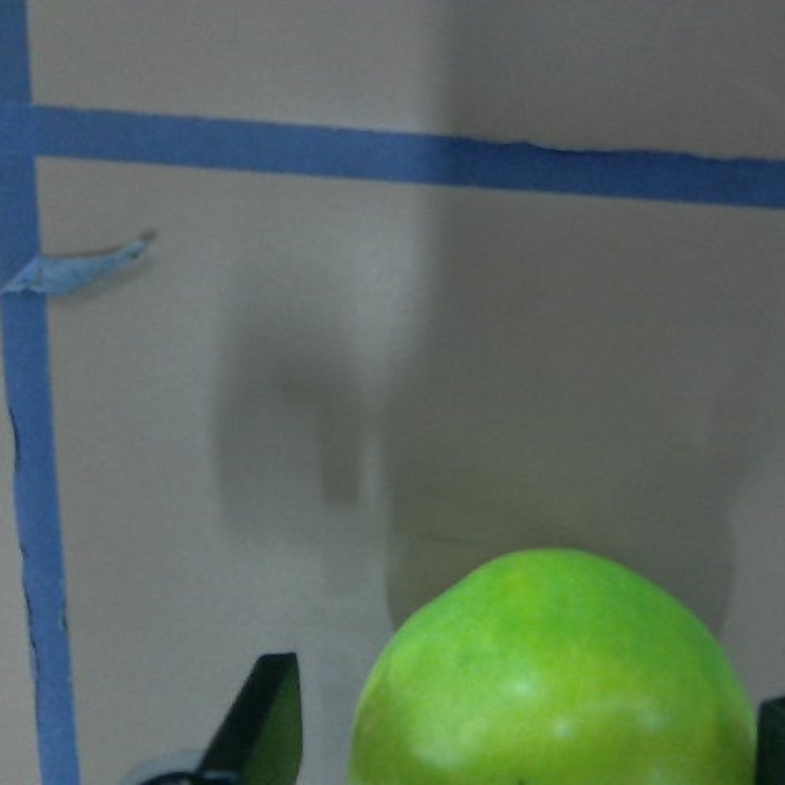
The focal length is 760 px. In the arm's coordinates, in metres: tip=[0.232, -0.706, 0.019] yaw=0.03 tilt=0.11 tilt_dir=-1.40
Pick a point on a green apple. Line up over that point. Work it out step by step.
Green apple: at (555, 669)
Spot straight below the gripper: (526, 667)
Gap right in the image ≈ 0.004 m
Gap up in the image ≈ 0.010 m
Image right, in the arm's axes = (cos(yaw), sin(yaw)) = (cos(0.03), sin(0.03)) = (1.000, 0.030)
Image up, in the arm's axes = (-sin(yaw), cos(yaw)) = (-0.030, 1.000)
Move = gap right × image right + gap up × image up = 0.004 × (1.000, 0.030) + 0.010 × (-0.030, 1.000) = (0.004, 0.010) m
New position = tip + move = (0.232, -0.706) + (0.004, 0.010) = (0.236, -0.696) m
Length of the move = √(0.004² + 0.010²) = 0.011 m
Lined up to begin with (within 0.02 m)? 0.011 < 0.02, so yes
